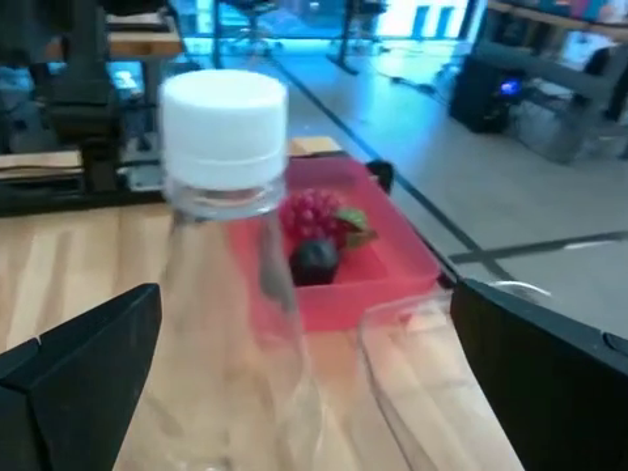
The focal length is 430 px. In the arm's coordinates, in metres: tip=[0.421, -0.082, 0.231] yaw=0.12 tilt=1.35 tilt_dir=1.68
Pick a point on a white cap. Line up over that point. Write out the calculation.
White cap: at (225, 131)
Spot straight below the gripper: below the picture
Gap right in the picture ≈ -0.023 m
Gap up in the picture ≈ 0.007 m
Picture right, in the arm's axes = (cos(yaw), sin(yaw)) = (cos(0.12), sin(0.12)) = (0.993, 0.120)
Picture up, in the arm's axes = (-sin(yaw), cos(yaw)) = (-0.120, 0.993)
Move = gap right × picture right + gap up × picture up = -0.023 × (0.993, 0.120) + 0.007 × (-0.120, 0.993) = (-0.024, 0.004) m
Goal = tip + move = (0.421, -0.082) + (-0.024, 0.004) = (0.397, -0.078) m
Distance to move = √((-0.024)² + 0.004²) = 0.024 m
Already lined up (within 0.02 m)? 0.024 ≥ 0.02, so no
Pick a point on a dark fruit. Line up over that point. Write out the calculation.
Dark fruit: at (315, 257)
Spot straight below the gripper: below the picture
Gap right in the picture ≈ 0.035 m
Gap up in the picture ≈ 0.273 m
Picture right, in the arm's axes = (cos(yaw), sin(yaw)) = (cos(0.12), sin(0.12)) = (0.993, 0.120)
Picture up, in the arm's axes = (-sin(yaw), cos(yaw)) = (-0.120, 0.993)
Move = gap right × picture right + gap up × picture up = 0.035 × (0.993, 0.120) + 0.273 × (-0.120, 0.993) = (0.002, 0.275) m
Goal = tip + move = (0.421, -0.082) + (0.002, 0.275) = (0.423, 0.193) m
Distance to move = √(0.002² + 0.275²) = 0.275 m
Already lined up (within 0.02 m)? 0.275 ≥ 0.02, so no
